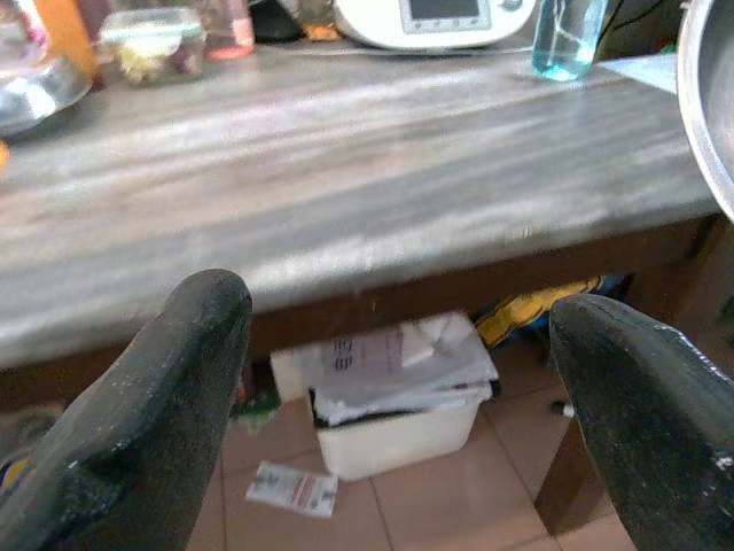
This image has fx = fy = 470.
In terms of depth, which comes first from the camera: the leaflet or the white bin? The white bin.
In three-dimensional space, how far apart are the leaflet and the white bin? Approx. 29 cm.
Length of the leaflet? Approx. 15 cm.
